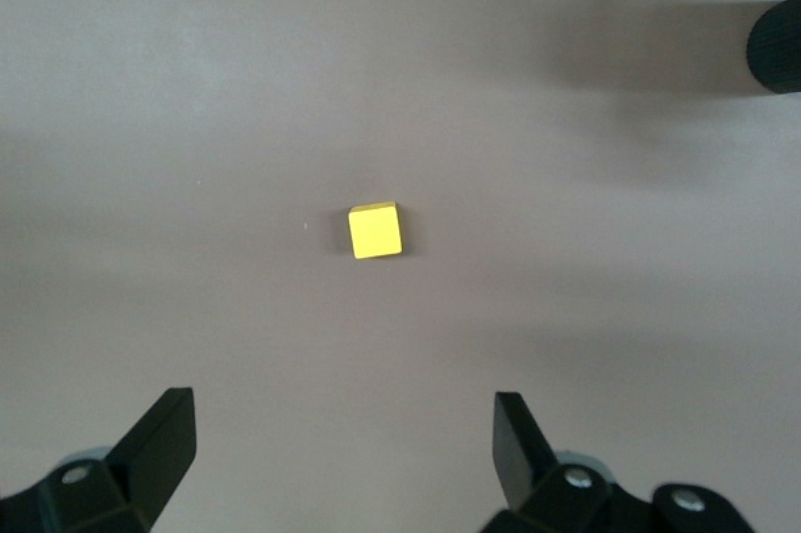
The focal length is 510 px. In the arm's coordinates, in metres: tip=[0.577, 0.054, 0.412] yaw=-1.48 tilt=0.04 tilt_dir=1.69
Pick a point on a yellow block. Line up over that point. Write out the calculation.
Yellow block: at (376, 230)
Going straight down, the gripper lands at: (384, 236)
Error right in the image ≈ -0.008 m
Error up in the image ≈ 0.006 m
Image right, in the arm's axes = (cos(yaw), sin(yaw)) = (cos(-1.48), sin(-1.48)) = (0.091, -0.996)
Image up, in the arm's axes = (-sin(yaw), cos(yaw)) = (0.996, 0.091)
Move = error right × image right + error up × image up = -0.008 × (0.091, -0.996) + 0.006 × (0.996, 0.091) = (0.005, 0.009) m
Goal = tip + move = (0.577, 0.054) + (0.005, 0.009) = (0.582, 0.063) m
Distance to move = √(0.005² + 0.009²) = 0.010 m
Lined up to begin with (within 0.02 m)? 0.010 < 0.02, so yes
